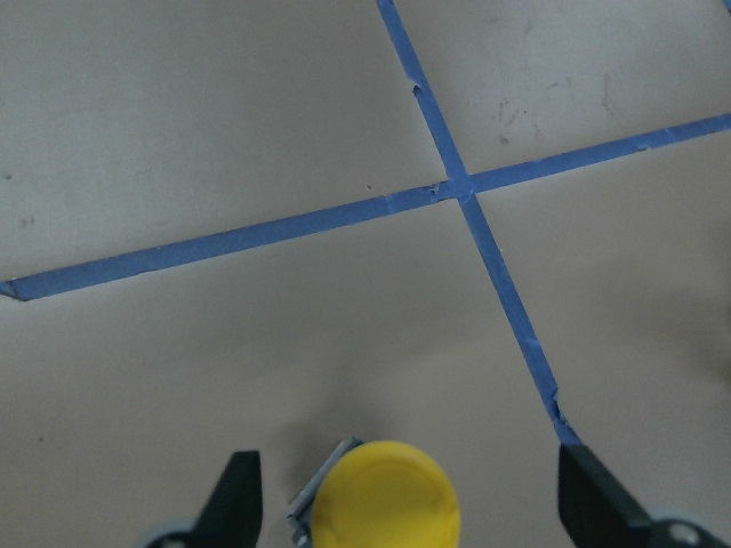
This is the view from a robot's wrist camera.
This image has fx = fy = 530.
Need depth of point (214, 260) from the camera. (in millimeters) around 227 millimeters
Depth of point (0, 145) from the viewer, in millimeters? around 224 millimeters
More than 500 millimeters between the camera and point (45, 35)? no
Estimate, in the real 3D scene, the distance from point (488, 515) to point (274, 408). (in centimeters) around 9.7 centimeters
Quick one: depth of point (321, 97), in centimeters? around 26.2 centimeters
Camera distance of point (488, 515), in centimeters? around 21.5 centimeters
